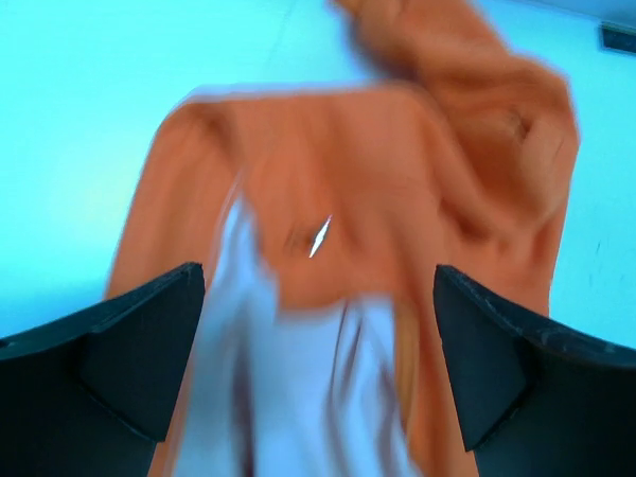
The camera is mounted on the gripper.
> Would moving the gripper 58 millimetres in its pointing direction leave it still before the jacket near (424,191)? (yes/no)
Yes.
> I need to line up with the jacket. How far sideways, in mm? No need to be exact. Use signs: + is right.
75
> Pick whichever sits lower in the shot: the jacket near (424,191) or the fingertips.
The fingertips.
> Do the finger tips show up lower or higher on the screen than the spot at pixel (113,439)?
Higher.
